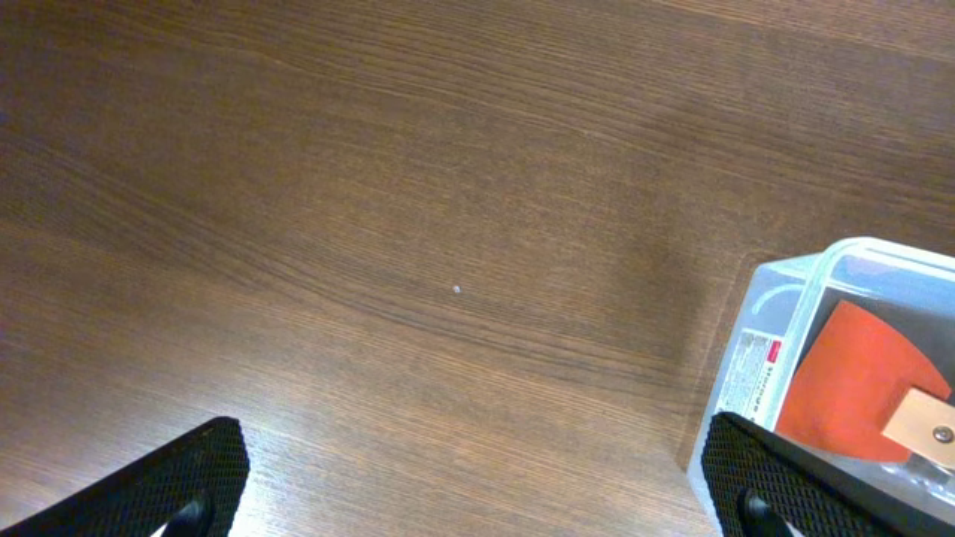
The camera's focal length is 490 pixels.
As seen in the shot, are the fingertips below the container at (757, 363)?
yes
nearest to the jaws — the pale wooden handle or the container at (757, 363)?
the container
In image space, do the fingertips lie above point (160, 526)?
yes
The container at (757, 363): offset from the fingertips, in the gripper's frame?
right by 154 mm; down by 92 mm; forward by 147 mm
